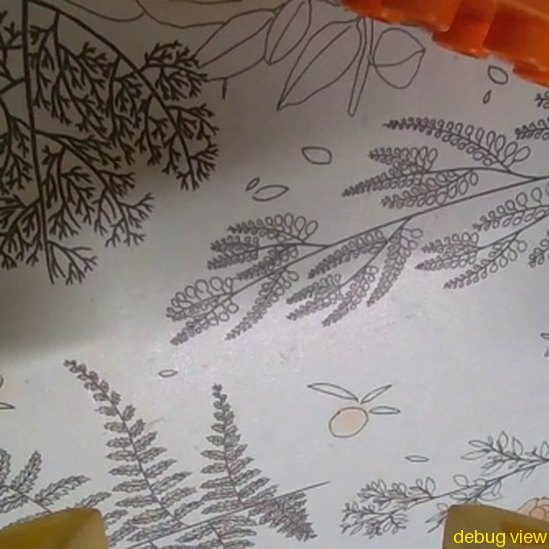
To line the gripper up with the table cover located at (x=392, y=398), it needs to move 2.5 cm to the right.
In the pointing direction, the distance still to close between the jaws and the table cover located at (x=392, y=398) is 4.5 cm.
